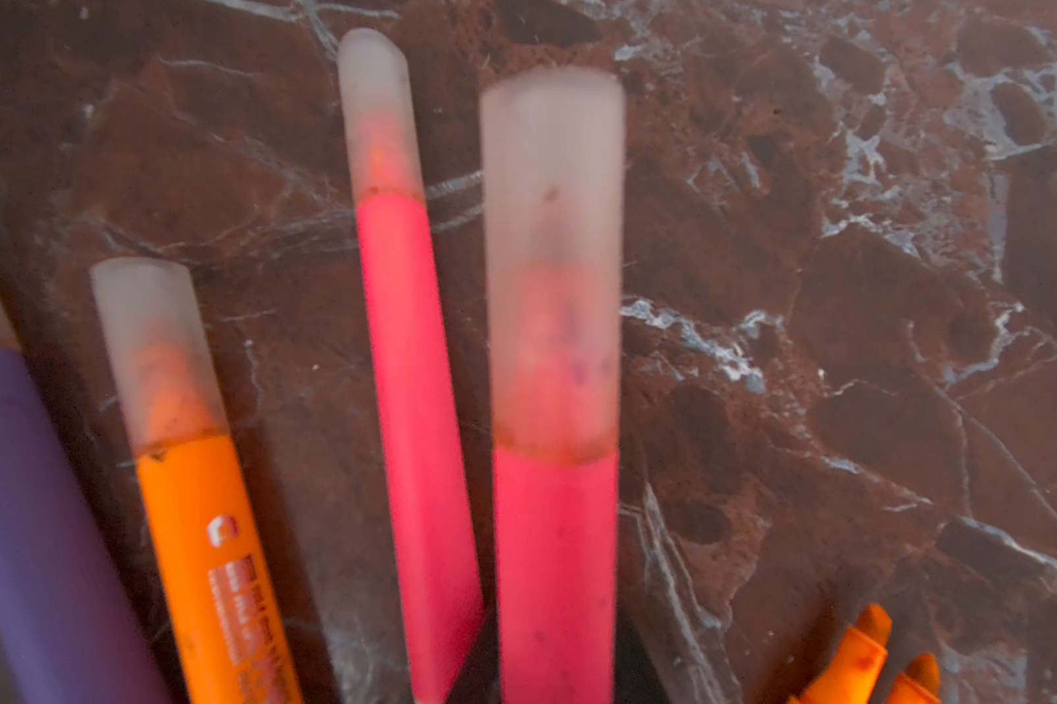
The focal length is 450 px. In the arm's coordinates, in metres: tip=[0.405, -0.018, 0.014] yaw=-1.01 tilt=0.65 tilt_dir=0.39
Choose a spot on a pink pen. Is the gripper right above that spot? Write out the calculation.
Pink pen: pixel (442, 604)
Going straight down, the gripper lands at: (553, 605)
Error right in the picture ≈ -0.023 m
Error up in the picture ≈ 0.004 m
Picture right, in the arm's axes = (cos(yaw), sin(yaw)) = (cos(-1.01), sin(-1.01)) = (0.532, -0.847)
Picture up, in the arm's axes = (-sin(yaw), cos(yaw)) = (0.847, 0.532)
Move = error right · picture right + error up · picture up = -0.023 · (0.532, -0.847) + 0.004 · (0.847, 0.532) = (-0.009, 0.022) m
New position = tip + move = (0.405, -0.018) + (-0.009, 0.022) = (0.396, 0.004) m
Length of the move = √((-0.009)² + 0.022²) = 0.024 m
Lined up (within 0.02 m)? 0.024 ≥ 0.02, so no
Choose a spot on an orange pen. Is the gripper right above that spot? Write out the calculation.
Orange pen: pixel (226, 621)
Going straight down, the gripper lands at: (553, 605)
Error right in the picture ≈ -0.060 m
Error up in the picture ≈ 0.004 m
Picture right, in the arm's axes = (cos(yaw), sin(yaw)) = (cos(-1.01), sin(-1.01)) = (0.532, -0.847)
Picture up, in the arm's axes = (-sin(yaw), cos(yaw)) = (0.847, 0.532)
Move = error right · picture right + error up · picture up = -0.060 · (0.532, -0.847) + 0.004 · (0.847, 0.532) = (-0.029, 0.053) m
New position = tip + move = (0.405, -0.018) + (-0.029, 0.053) = (0.376, 0.035) m
Length of the move = √((-0.029)² + 0.053²) = 0.060 m
Lined up (within 0.02 m)? 0.060 ≥ 0.02, so no
